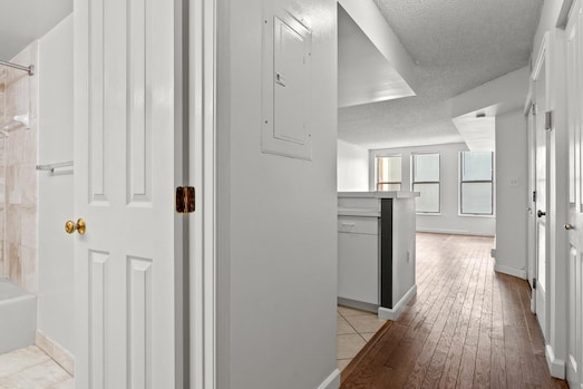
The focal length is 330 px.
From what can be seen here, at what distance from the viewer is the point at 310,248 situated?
1.66 m

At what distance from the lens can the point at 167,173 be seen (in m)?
1.12

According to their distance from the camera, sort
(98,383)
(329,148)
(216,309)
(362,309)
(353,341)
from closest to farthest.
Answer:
(216,309), (98,383), (329,148), (353,341), (362,309)

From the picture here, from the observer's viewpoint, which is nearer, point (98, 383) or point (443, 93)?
point (98, 383)

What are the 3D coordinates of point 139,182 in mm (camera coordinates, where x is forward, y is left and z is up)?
(1213, 568, 46)

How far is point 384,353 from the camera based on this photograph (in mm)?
2300

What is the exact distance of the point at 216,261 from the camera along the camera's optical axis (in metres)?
1.10

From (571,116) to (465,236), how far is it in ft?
24.8

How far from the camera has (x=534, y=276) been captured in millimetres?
3168

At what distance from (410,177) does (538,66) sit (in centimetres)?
732

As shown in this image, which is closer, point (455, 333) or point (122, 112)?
point (122, 112)

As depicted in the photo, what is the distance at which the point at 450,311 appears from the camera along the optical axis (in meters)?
3.11

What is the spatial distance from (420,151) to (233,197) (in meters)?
9.33

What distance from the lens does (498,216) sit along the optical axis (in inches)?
188

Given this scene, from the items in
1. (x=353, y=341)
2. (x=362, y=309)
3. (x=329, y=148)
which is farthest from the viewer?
(x=362, y=309)

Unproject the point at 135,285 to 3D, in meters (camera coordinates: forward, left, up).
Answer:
(1.22, 0.59, -0.34)

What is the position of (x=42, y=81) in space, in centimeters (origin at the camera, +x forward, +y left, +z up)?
(236, 184, 83)

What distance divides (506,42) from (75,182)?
3781mm

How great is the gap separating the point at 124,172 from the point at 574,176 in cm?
218

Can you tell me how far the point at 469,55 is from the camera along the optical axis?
11.5 feet

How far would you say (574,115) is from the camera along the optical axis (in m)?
1.82

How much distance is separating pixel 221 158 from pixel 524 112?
4365mm

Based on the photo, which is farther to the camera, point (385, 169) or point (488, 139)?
point (385, 169)
